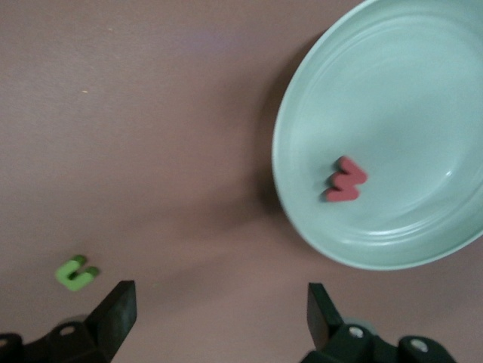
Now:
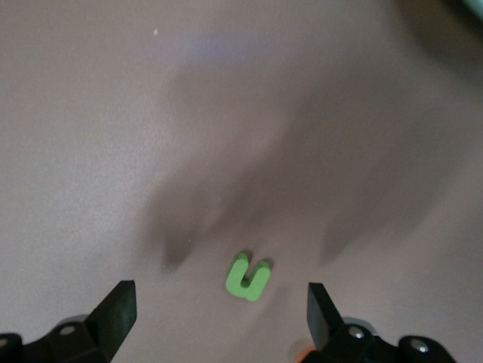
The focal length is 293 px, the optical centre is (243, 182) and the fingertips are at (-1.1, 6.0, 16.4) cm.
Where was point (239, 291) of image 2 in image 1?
[63, 280]
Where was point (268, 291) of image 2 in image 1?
[87, 288]
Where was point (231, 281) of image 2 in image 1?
[59, 271]
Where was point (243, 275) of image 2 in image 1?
[73, 271]
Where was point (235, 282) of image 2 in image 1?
[62, 273]
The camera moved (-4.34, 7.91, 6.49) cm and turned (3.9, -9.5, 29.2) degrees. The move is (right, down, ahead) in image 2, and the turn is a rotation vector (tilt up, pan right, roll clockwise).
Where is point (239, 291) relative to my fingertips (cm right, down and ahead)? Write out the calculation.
In image 1: (63, 280)
Lens distortion: small
Corrected for the turn = (63, 280) rotated by (-3.9, 9.5, -29.2) degrees = (188, 356)
Parallax in y = 356 - 291 = 65 px
Pixels from centre = 356 - 182 = 174 px
Depth = (focal length · move down - pixels from centre · move ahead) / parallax = (293 · 7.91 - 174 · 6.49) / 65 = (2317.63 - 1129.26) / 65 = 1188.37 / 65 = 18.3 cm
Right of the camera = (x - centre x) · depth / focal length = (239 - 243) · 18.3 / 293 = -0.2 cm
Down from the camera = (y - centre y) · depth / focal length = (291 - 182) · 18.3 / 293 = 6.8 cm
Offset = (right, down, depth) - fingertips = (-0.2, 6.8, 18.3) - (-1.1, 6.0, 16.4) = (0.9, 0.8, 1.9) cm
Between the fingers? no
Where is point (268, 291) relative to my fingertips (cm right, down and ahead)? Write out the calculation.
In image 1: (87, 288)
Lens distortion: small
Corrected for the turn = (87, 288) rotated by (-3.9, 9.5, -29.2) degrees = (212, 354)
Parallax in y = 354 - 291 = 63 px
Pixels from centre = 354 - 182 = 172 px
Depth = (focal length · move down - pixels from centre · move ahead) / parallax = (293 · 7.91 - 172 · 6.49) / 63 = (2317.63 - 1116.28) / 63 = 1201.35 / 63 = 19.1 cm
Right of the camera = (x - centre x) · depth / focal length = (268 - 243) · 19.1 / 293 = 1.6 cm
Down from the camera = (y - centre y) · depth / focal length = (291 - 182) · 19.1 / 293 = 7.1 cm
Offset = (right, down, depth) - fingertips = (1.6, 7.1, 19.1) - (-1.1, 6.0, 16.4) = (2.7, 1.1, 2.7) cm
Between the fingers? no
